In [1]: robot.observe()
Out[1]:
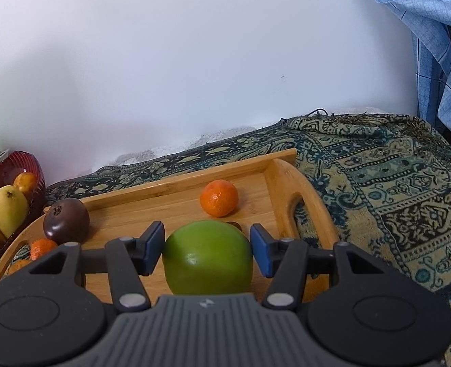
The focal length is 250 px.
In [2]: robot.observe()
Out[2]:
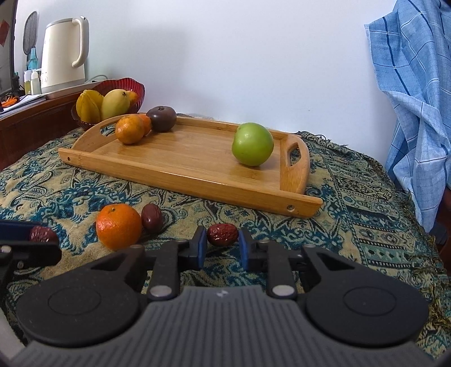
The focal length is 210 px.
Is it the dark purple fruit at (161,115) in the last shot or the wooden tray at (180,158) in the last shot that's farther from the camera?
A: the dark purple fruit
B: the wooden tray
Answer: A: the dark purple fruit
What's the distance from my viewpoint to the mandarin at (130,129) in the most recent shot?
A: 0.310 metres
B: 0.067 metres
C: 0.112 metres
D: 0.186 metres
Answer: A: 0.310 metres
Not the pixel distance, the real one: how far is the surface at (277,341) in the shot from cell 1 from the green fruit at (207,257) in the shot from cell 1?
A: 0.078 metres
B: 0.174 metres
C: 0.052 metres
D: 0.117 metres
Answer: A: 0.078 metres
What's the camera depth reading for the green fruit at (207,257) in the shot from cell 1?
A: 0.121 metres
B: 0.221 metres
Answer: A: 0.121 metres
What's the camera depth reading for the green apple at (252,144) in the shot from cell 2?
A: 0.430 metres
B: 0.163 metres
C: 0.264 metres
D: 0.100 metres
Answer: C: 0.264 metres
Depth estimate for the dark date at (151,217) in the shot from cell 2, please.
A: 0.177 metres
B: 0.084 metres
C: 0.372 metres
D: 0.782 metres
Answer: A: 0.177 metres
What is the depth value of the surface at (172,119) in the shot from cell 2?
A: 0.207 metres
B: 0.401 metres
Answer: B: 0.401 metres
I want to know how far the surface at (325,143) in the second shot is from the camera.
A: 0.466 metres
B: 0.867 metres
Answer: A: 0.466 metres
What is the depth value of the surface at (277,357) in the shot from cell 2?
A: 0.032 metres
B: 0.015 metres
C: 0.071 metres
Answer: A: 0.032 metres
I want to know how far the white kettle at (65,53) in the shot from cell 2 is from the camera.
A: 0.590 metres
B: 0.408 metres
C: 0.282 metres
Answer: B: 0.408 metres
